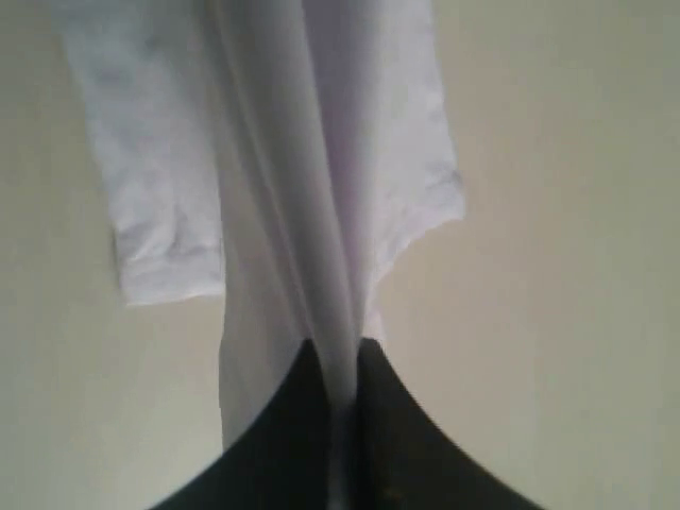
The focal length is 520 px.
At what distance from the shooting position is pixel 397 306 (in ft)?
0.992

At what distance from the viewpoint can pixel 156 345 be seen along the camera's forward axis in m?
0.261

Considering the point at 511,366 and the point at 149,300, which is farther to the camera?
the point at 511,366

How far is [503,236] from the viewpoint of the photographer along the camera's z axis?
313 millimetres

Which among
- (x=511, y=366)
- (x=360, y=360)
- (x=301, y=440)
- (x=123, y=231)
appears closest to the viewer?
(x=301, y=440)

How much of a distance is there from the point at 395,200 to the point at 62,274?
0.165 metres

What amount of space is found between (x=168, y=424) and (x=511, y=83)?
25.7 cm

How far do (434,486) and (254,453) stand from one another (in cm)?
2.5

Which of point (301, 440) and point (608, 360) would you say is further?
point (608, 360)

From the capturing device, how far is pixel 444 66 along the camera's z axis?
268 millimetres

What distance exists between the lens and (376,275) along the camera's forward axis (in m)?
0.290

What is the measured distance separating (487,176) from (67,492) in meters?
0.277

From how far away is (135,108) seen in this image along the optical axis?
227mm

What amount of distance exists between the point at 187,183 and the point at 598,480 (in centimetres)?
38.4

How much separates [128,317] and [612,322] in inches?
12.31

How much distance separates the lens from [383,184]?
0.904ft

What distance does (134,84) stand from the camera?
8.81 inches

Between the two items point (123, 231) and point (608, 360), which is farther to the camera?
point (608, 360)

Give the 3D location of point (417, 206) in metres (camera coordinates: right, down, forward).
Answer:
(0.043, -0.015, 0.286)

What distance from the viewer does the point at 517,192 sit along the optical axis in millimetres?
307

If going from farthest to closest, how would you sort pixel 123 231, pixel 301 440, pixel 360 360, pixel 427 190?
1. pixel 427 190
2. pixel 123 231
3. pixel 360 360
4. pixel 301 440

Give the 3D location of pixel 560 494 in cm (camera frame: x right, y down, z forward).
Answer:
(16.7, 19.6, 39.8)

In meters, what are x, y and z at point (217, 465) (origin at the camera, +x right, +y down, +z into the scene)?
(-0.016, 0.031, 0.070)
